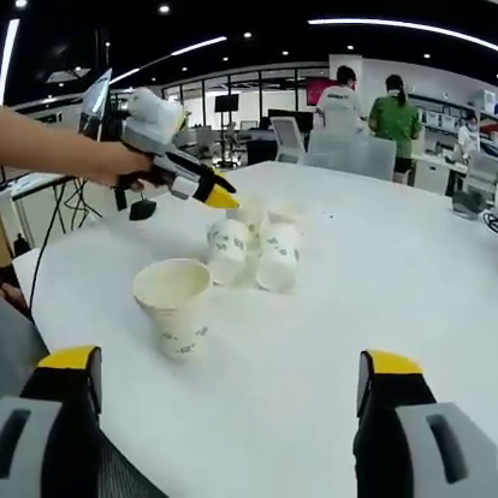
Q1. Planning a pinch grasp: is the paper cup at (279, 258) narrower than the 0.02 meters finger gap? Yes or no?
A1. No.

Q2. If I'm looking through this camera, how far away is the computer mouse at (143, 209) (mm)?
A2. Roughly 629 millimeters.

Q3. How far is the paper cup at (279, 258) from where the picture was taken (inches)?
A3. Roughly 13.1 inches.

